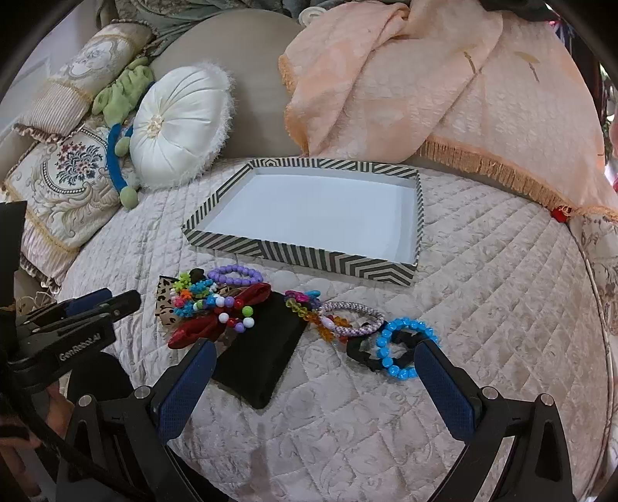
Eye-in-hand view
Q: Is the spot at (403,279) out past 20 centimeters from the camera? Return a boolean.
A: true
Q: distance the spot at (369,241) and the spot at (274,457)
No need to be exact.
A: They're about 26 centimeters apart.
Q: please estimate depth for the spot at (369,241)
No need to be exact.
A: Roughly 30 centimeters from the viewpoint.
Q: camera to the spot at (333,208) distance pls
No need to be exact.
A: 35 centimeters from the camera.
